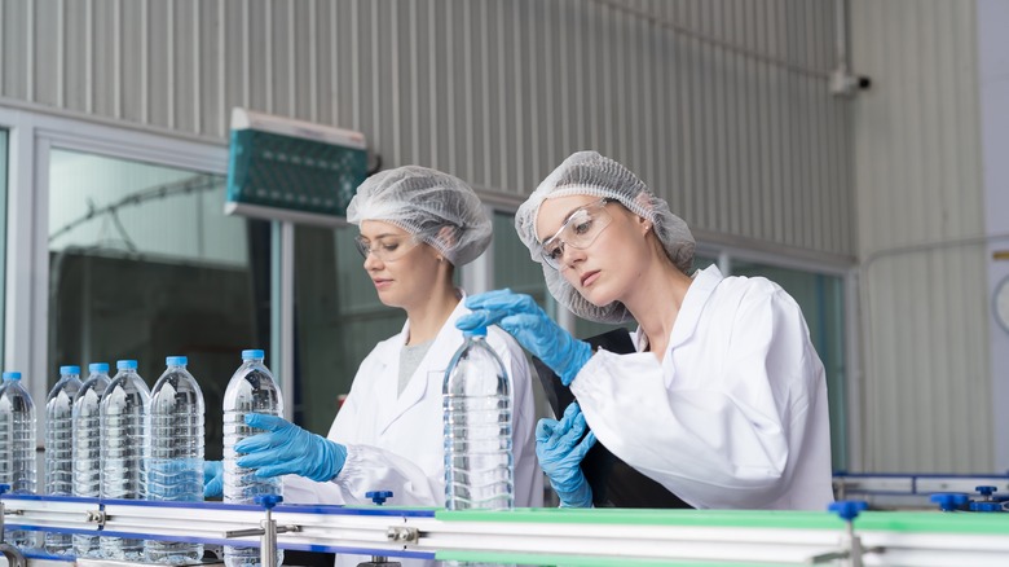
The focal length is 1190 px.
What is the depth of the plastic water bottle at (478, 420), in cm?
180.0
